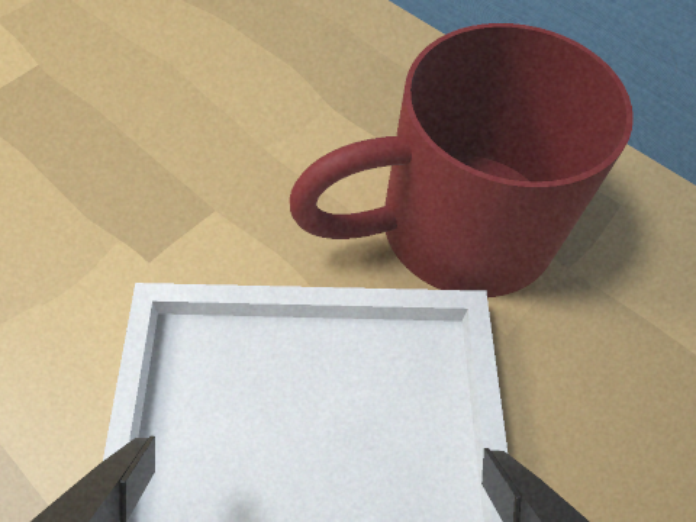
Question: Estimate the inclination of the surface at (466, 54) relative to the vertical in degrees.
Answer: 0

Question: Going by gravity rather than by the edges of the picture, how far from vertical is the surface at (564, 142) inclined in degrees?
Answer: 0

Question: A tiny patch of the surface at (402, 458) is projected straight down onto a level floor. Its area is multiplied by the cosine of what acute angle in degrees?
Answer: 0

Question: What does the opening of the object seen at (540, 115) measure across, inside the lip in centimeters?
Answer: 7.0

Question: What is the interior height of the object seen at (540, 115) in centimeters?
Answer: 7.0

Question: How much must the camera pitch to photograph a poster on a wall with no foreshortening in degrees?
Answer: 59

